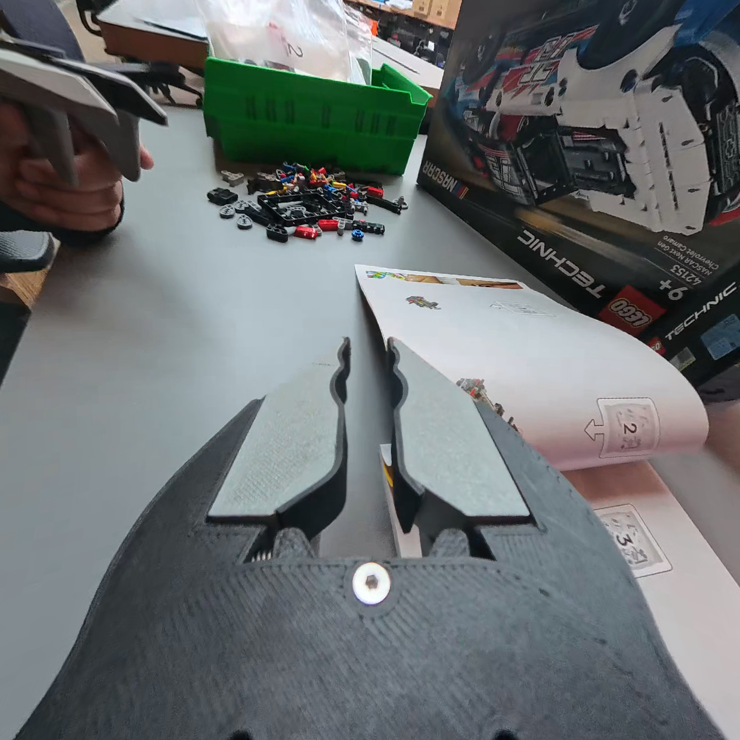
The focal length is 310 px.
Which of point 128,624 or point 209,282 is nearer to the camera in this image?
point 128,624

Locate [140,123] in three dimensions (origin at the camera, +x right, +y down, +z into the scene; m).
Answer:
(-0.331, -0.356, 0.448)

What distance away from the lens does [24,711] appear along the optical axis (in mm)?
111

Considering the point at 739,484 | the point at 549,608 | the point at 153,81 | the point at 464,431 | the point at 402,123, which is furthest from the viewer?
the point at 153,81

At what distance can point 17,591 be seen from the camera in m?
0.130

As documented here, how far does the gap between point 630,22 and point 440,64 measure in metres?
3.645

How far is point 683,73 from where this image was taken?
0.231 meters

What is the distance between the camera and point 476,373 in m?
0.175

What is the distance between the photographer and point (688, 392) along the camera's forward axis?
19.1 cm

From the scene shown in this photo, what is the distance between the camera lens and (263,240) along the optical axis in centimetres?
32.1

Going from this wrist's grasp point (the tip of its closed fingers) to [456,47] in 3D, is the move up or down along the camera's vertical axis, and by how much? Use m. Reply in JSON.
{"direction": "up", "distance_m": 0.368}

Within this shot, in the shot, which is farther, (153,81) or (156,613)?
(153,81)

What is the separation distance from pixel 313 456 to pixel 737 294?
0.330 metres

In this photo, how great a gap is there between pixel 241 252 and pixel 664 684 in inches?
13.67

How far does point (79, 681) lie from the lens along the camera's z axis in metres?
0.043

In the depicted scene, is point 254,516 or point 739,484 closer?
point 254,516

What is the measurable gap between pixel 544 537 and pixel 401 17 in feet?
14.305

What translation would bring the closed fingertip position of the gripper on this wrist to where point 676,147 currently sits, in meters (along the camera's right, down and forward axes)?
(0.242, -0.161, 0.092)

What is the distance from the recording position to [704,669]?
150 millimetres

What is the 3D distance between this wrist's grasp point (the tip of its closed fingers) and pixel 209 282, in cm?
19.0

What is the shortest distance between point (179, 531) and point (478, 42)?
515 mm

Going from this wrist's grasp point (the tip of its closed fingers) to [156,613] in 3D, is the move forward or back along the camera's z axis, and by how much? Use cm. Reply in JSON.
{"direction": "back", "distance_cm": 10.3}

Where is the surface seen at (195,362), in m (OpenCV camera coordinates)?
(-0.120, -0.005, 0.215)

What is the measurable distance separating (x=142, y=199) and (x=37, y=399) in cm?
25.2

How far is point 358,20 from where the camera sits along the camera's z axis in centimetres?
50.5

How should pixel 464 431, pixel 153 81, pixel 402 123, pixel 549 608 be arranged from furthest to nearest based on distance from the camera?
pixel 153 81 > pixel 402 123 > pixel 464 431 > pixel 549 608

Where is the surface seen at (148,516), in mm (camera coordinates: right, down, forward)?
(-45, 30, 63)
